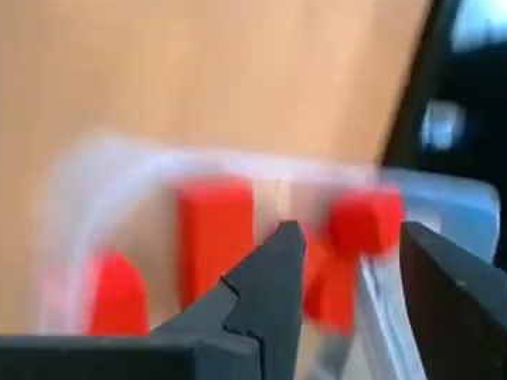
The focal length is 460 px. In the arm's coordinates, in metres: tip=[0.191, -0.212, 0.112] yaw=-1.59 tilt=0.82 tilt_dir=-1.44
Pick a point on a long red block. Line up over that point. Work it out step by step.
Long red block: pixel (217, 197)
Where the gripper would land: (125, 168)
Gap right in the image ≈ 0.024 m
Gap up in the image ≈ -0.013 m
Image right, in the arm's axes = (cos(yaw), sin(yaw)) = (cos(-1.59), sin(-1.59)) = (-0.019, -1.000)
Image up, in the arm's axes = (-sin(yaw), cos(yaw)) = (1.000, -0.019)
Move = gap right × image right + gap up × image up = 0.024 × (-0.019, -1.000) + (-0.013) × (1.000, -0.019) = (-0.013, -0.024) m
Target = tip + move = (0.191, -0.212) + (-0.013, -0.024) = (0.178, -0.236) m
Length of the move = √((-0.013)² + (-0.024)²) = 0.027 m
Already lined up (within 0.02 m)? 0.027 ≥ 0.02, so no
